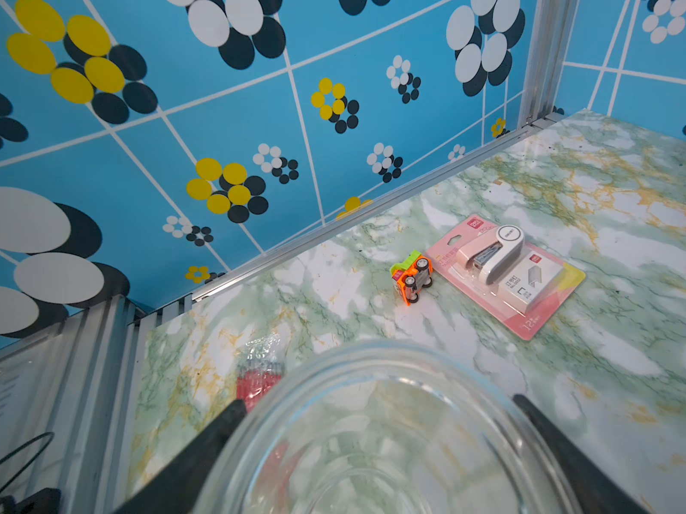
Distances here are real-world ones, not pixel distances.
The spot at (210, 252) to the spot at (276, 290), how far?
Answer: about 142 millimetres
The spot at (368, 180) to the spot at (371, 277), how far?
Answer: about 196 millimetres
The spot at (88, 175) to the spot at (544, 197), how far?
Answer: about 527 millimetres
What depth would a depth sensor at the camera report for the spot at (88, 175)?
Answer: about 332 millimetres
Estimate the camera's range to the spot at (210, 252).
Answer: about 435 millimetres
